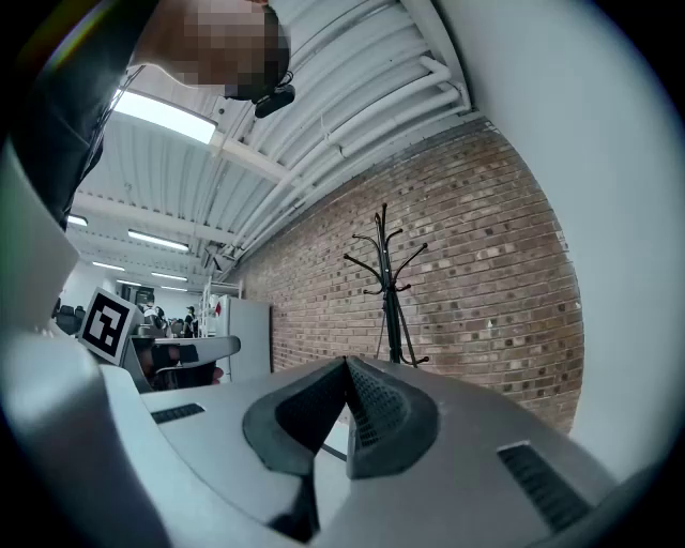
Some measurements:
Input: Can you tell how far the spot at column 289, row 222 is from the camera? Roughly is fine. Reply in plain English.
Output: 209cm.
Input: Out of the spot at column 295, row 328 and the spot at column 397, row 258, which one is the farther away? Reply in plain English.
Output: That's the spot at column 295, row 328.
Input: How much distance separates the camera from the spot at column 204, row 197? Roughly is fine. Reply in plain English.
Output: Close to 181cm.
Input: For this image, determine the depth of the spot at column 392, row 254. Roughly is fine. Reply in plain English.
Output: 105cm from the camera.
Input: depth of the spot at column 255, row 334
Roughly is fine. Reply in plain English.
Output: 169cm, roughly.
Input: How far are the spot at column 204, row 197 and the spot at column 392, row 254 from each other? Roughly is fine. Reply in plain English.
Output: I'd say 271cm.
Input: Please tell me the depth of the spot at column 400, row 147 as seen from the camera. Roughly is fine. Reply in plain English.
Output: Looks like 114cm.
